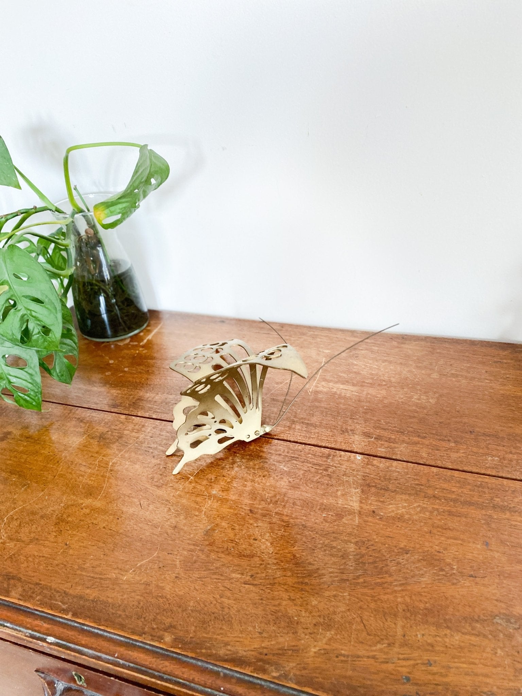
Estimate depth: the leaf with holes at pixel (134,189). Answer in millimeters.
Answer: 613 millimetres
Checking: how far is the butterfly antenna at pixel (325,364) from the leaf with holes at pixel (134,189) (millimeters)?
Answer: 257 millimetres
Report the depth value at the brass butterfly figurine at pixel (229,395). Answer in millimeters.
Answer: 616 millimetres
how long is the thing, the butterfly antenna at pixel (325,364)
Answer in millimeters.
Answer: 165 millimetres
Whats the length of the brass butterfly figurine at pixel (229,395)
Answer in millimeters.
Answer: 236 millimetres
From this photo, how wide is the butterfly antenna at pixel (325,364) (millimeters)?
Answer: 2 millimetres
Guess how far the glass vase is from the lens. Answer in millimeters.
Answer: 723 millimetres
